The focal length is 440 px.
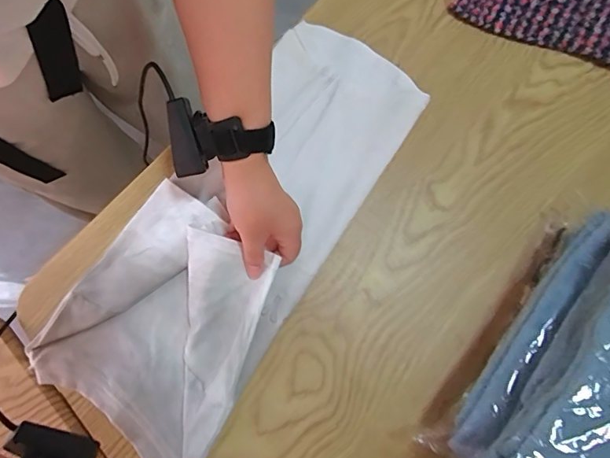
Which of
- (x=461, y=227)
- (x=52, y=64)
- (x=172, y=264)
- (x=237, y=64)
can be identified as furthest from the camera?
(x=461, y=227)

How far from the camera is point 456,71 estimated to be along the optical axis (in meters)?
0.53

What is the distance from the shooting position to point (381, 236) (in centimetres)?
48.2

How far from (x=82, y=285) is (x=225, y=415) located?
0.645 ft

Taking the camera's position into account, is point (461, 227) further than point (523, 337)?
Yes

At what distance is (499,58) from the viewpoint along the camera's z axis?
1.760 feet

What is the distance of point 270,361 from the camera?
1.499 ft

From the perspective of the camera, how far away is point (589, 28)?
21.00 inches

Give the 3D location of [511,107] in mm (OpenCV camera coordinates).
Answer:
(237, -142, 528)

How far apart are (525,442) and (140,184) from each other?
0.42 m

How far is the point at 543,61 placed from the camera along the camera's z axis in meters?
0.54

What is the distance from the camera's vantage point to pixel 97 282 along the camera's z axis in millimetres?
446

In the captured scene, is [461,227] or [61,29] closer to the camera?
[61,29]

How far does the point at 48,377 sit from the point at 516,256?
0.50 metres

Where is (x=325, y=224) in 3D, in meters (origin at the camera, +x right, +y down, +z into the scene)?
(0.020, -0.005, 0.478)

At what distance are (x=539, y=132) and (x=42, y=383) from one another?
1.974 feet

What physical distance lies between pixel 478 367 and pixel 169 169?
386mm

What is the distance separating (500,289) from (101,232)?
1.416 ft

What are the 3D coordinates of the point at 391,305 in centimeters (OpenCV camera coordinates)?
(8.7, 7.8, 46.8)

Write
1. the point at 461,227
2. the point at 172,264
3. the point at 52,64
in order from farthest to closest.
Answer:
1. the point at 461,227
2. the point at 172,264
3. the point at 52,64

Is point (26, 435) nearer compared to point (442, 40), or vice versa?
point (26, 435)

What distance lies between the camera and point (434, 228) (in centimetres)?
49.0

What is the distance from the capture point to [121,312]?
44.3 cm
